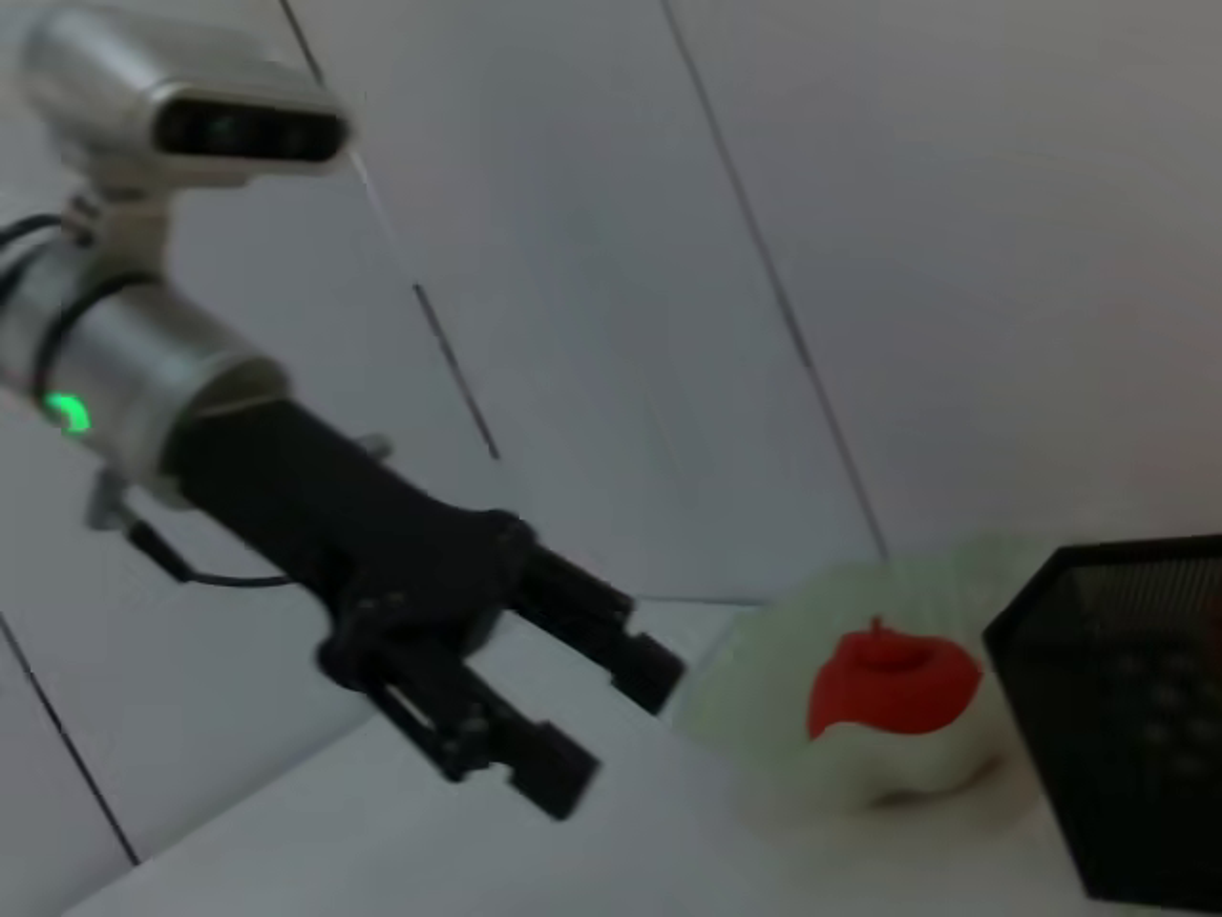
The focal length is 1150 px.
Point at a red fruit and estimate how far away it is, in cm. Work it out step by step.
Pixel: (888, 679)
Edge pixels: (814, 679), (982, 673)
Span in the image = √((982 - 814)² + (679 - 673)²) = 168 px
Real span ≈ 7.4 cm
Depth = focal length · real span / span in the image = 1150 · 7.4 / 168 = 50.7 cm
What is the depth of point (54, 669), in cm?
81.2
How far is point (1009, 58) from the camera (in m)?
0.510
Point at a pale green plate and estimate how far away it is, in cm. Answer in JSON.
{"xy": [764, 688], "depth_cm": 59.2}
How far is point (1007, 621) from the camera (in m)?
0.398
